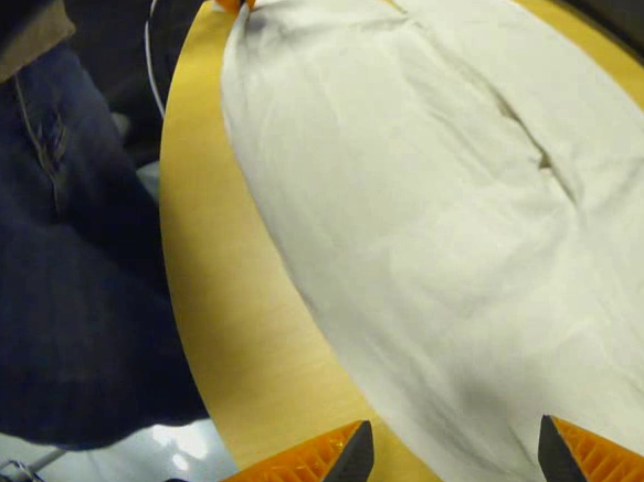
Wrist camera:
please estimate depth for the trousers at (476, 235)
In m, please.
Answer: 0.216 m.
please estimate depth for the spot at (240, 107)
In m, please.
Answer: 0.302 m.
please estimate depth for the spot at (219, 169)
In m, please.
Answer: 0.273 m.
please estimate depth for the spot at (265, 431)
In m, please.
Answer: 0.184 m.
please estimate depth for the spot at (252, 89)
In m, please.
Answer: 0.311 m.
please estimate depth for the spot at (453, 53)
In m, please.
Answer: 0.319 m.
